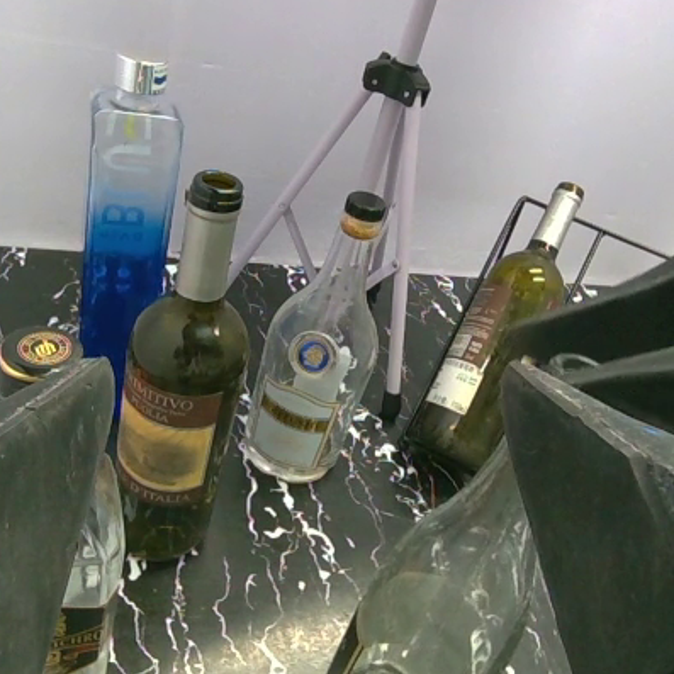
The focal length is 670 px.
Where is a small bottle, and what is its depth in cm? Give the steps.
Pixel: (318, 362)
Edge pixels: (275, 315), (376, 356)
Apparent size = √((376 - 275)² + (356 - 315)²) = 109 px
Actual size ≈ 8.5 cm
Distance = focal length · actual size / apparent size = 670 · 8.5 / 109 = 52.2 cm
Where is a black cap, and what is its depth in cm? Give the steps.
Pixel: (216, 192)
Edge pixels: (191, 186), (241, 196)
Apparent size = √((241 - 191)² + (196 - 186)²) = 51 px
Actual size ≈ 2.6 cm
Distance = focal length · actual size / apparent size = 670 · 2.6 / 51 = 34.2 cm
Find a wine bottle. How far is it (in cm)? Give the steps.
Pixel: (189, 340)
Edge pixels: (129, 355), (243, 377)
Apparent size = √((243 - 129)² + (377 - 355)²) = 116 px
Actual size ≈ 6.8 cm
Distance = focal length · actual size / apparent size = 670 · 6.8 / 116 = 39.3 cm
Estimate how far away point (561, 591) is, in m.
0.115
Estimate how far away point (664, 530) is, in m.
0.082
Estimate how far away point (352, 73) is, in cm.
75.2
